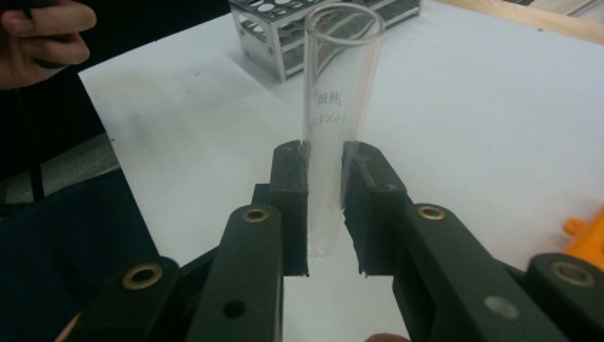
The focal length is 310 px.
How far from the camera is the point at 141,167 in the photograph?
30.9 cm

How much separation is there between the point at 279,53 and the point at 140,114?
182 millimetres

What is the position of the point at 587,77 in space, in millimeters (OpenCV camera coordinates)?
(293, -96, 314)

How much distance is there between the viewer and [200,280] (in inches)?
2.78

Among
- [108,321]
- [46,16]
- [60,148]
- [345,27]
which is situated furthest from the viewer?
[60,148]

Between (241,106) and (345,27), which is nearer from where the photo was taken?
(345,27)

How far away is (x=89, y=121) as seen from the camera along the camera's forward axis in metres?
1.264

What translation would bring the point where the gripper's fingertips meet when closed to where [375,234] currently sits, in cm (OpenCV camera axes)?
(1.1, 0.8, -3.1)

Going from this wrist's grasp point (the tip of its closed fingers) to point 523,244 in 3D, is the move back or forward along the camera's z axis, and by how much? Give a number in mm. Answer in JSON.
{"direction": "forward", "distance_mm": 97}

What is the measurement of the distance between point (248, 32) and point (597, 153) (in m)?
0.368

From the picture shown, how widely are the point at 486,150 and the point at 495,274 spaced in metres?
0.250

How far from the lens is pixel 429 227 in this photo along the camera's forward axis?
0.069 meters

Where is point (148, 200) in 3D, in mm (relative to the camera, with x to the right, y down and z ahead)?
(-138, 26, 280)

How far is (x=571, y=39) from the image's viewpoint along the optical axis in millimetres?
361

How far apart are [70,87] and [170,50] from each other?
37.55 inches

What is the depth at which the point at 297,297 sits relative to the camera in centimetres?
20.6

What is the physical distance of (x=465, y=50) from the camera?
0.372 metres

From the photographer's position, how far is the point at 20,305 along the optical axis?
0.256 m

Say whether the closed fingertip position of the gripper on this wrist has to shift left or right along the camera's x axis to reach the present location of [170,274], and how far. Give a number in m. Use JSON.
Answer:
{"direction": "left", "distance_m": 0.035}

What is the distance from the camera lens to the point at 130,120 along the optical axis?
14.31 inches

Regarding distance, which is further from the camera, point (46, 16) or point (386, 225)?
point (46, 16)

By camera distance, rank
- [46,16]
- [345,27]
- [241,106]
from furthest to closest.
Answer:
[241,106] → [46,16] → [345,27]

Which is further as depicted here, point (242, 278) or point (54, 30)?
point (54, 30)

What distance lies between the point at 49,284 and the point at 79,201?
9.6 centimetres

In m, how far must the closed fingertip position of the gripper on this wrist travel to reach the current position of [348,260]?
0.121

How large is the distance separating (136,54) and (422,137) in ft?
1.438

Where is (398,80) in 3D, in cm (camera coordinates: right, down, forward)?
(11.0, -10.3, 34.9)
